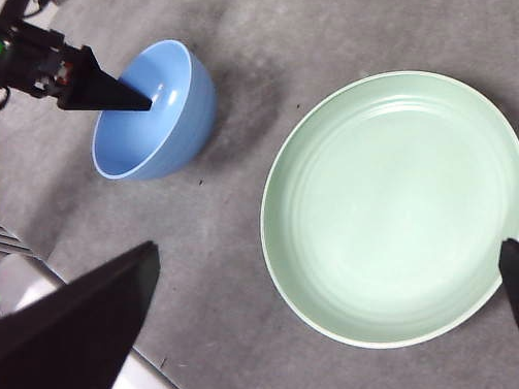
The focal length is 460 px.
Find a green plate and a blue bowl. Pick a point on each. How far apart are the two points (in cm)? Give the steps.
Green plate: pixel (393, 205), depth ≈ 34.5 cm
Blue bowl: pixel (161, 115), depth ≈ 48.6 cm
Offset across the image ≈ 23.5 cm
Depth offset = 48.6 - 34.5 = 14.1 cm
Distance = sqrt(offset across the image^2 + depth offset^2) = sqrt(23.5^2 + 14.1^2) = 27.4 cm
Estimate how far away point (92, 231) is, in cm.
49.9
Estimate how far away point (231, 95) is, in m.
0.482
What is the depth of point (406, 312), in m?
0.313
